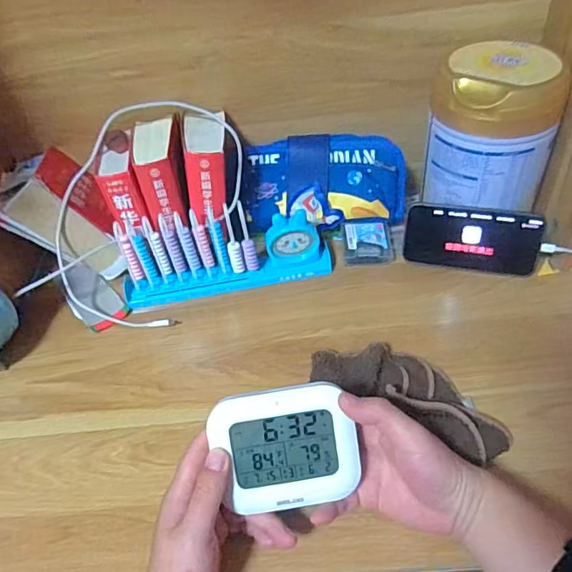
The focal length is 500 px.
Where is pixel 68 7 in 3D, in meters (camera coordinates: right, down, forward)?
(-0.221, -0.283, 0.531)

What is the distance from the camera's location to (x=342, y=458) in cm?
36.2

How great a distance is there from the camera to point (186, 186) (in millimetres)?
558

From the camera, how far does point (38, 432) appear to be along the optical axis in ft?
1.594

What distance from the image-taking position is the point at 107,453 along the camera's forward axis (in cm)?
46.0

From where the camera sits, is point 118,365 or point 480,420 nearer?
point 480,420

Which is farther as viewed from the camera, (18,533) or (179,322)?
(179,322)

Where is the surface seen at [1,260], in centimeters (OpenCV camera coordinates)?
(-32.9, -2.8, 58.9)

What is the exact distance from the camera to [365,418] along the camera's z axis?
344 mm

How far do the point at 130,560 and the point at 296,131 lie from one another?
50.1 centimetres

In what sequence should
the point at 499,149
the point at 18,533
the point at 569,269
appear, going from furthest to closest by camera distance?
1. the point at 569,269
2. the point at 499,149
3. the point at 18,533

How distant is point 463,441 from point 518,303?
0.210 meters

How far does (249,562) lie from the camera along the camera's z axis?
1.255ft

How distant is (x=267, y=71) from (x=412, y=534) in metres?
0.500

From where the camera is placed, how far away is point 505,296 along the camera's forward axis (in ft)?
1.782

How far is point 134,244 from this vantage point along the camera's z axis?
1.838 feet

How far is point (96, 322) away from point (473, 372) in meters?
0.419

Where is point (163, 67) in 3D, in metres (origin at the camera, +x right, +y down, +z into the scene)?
(-0.137, -0.243, 0.577)

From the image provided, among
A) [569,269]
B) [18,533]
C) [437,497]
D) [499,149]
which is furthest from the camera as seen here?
[569,269]

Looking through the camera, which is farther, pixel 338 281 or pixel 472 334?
pixel 338 281

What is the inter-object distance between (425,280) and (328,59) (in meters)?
0.272

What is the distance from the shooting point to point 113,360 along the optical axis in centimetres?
54.0

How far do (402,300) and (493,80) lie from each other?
0.769 feet
